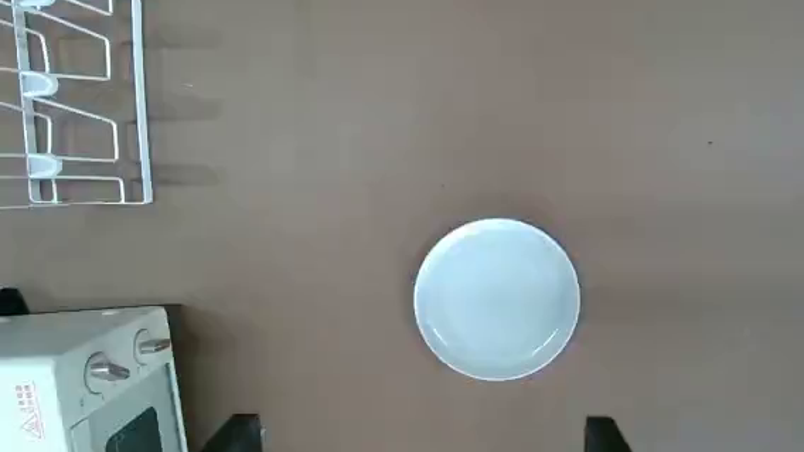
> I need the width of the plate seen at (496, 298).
I'd estimate 0.185 meters.
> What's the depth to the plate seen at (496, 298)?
It's roughly 0.622 meters from the lens.
